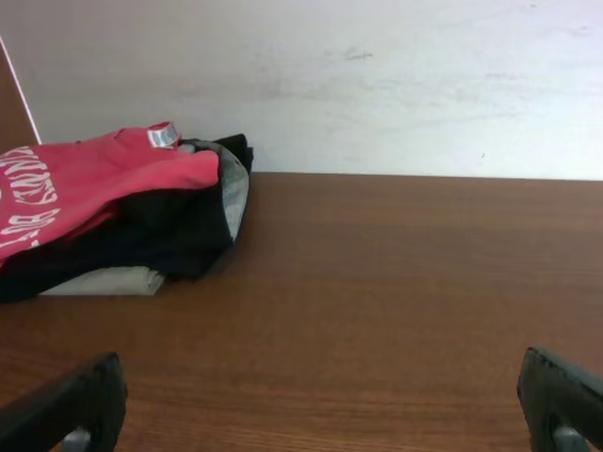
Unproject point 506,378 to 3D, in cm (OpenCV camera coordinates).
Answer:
(15.2, 11.3, 29.2)

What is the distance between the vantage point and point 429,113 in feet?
1.86

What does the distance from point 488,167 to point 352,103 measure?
0.734 ft

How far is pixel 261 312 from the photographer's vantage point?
373 millimetres

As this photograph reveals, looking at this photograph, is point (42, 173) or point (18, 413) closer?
point (18, 413)

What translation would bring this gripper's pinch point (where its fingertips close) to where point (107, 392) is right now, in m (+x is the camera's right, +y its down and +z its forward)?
(-0.047, 0.002, -0.005)

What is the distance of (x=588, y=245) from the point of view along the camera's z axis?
1.415ft

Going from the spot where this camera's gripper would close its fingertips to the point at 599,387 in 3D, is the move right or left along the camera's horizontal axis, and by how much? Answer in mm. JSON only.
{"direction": "right", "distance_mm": 48}

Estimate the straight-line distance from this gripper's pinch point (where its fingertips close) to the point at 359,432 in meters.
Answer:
0.20

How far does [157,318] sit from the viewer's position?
1.236ft

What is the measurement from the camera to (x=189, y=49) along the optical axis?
1.911ft

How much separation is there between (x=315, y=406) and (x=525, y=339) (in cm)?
18.1

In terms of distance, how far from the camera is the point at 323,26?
0.53 meters

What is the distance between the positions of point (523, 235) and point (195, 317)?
1.211 feet

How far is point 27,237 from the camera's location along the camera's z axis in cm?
39.4

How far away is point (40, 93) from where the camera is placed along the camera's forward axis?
0.66 m

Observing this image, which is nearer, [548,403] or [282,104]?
[548,403]

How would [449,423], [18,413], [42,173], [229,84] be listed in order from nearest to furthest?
1. [18,413]
2. [449,423]
3. [42,173]
4. [229,84]

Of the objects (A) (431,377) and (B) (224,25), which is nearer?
(A) (431,377)

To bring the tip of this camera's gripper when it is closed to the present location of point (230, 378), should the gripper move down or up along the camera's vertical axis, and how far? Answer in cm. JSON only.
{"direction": "down", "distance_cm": 8.1}

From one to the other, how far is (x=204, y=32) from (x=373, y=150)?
11.39 inches

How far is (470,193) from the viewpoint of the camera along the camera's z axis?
0.55 metres

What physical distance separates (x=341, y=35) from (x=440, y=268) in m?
0.33

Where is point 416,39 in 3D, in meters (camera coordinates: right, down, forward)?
(0.150, -0.243, 0.522)

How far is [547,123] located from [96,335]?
23.58 inches

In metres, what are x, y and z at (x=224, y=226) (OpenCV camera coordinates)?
(-0.077, 0.001, 0.419)

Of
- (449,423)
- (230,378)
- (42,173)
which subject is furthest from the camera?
(42,173)
